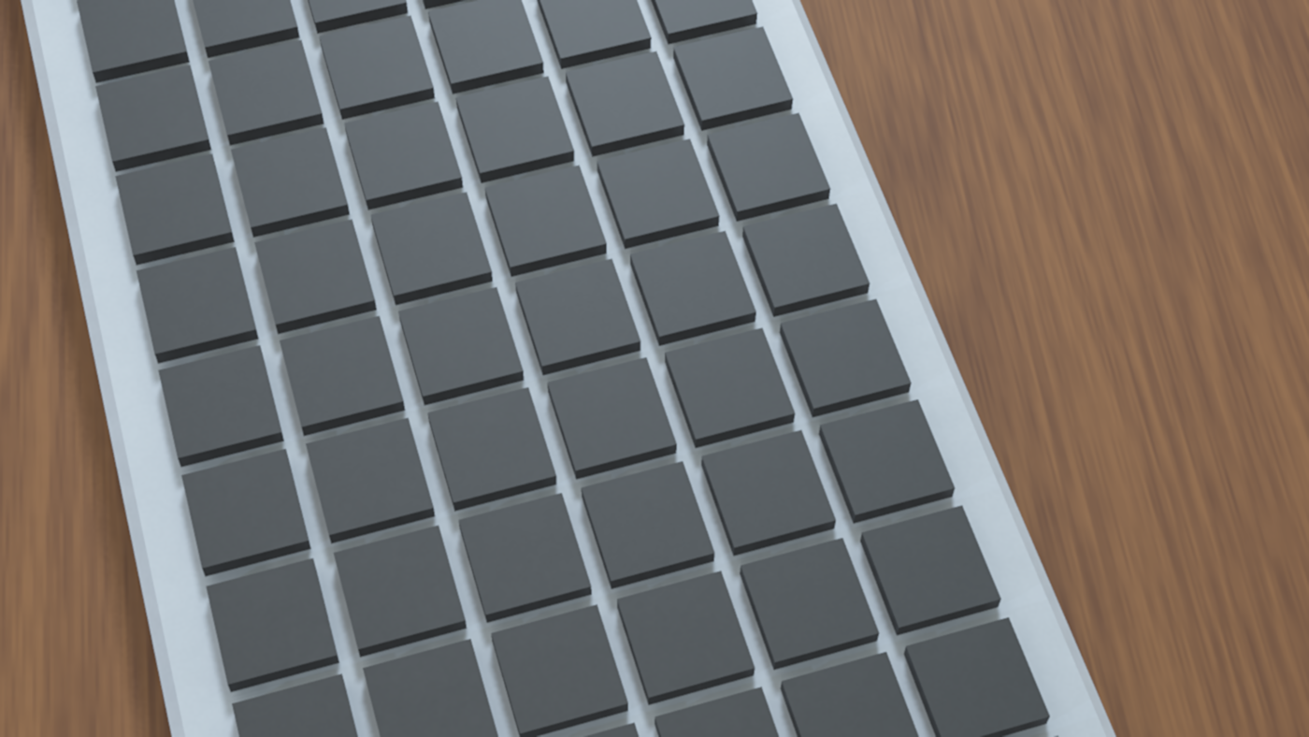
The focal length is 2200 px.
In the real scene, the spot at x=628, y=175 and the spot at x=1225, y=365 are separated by 10.3 cm, point to point.
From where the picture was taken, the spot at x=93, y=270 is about 35.2 cm away.
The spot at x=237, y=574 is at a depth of 32.6 cm.
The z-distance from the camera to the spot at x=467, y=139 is 36.5 cm.
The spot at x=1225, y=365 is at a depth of 36.3 cm.
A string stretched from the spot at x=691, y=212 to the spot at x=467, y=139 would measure 4.0 cm.
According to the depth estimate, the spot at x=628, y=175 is 35.9 cm from the camera.
